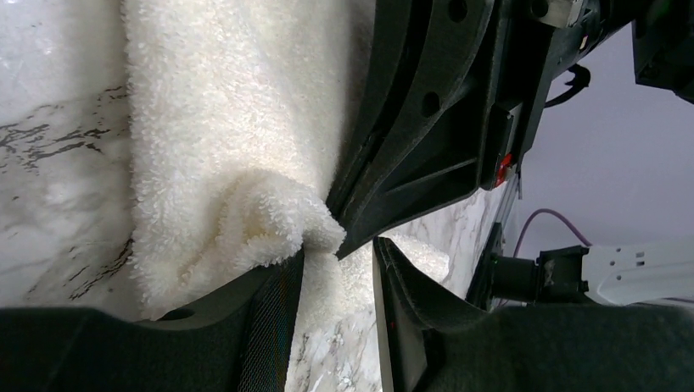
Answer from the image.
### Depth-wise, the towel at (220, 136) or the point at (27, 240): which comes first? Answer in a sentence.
In this photo, of the towel at (220, 136) and the point at (27, 240), the one closer to the camera is the point at (27, 240).

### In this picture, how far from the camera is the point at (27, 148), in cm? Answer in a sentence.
The distance from the camera to the point at (27, 148) is 8.7 cm.

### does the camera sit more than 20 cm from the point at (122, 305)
no

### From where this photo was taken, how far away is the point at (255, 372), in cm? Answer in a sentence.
From the viewpoint of this photo, the point at (255, 372) is 7.9 cm away.

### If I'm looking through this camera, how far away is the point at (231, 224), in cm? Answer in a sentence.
The distance from the camera to the point at (231, 224) is 11.4 cm.

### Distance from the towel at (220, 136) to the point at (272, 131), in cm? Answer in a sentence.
The vector from the point at (272, 131) to the towel at (220, 136) has a length of 2.1 cm.

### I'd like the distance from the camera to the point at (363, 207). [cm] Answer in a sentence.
Measured from the camera, the point at (363, 207) is 16.1 cm away.

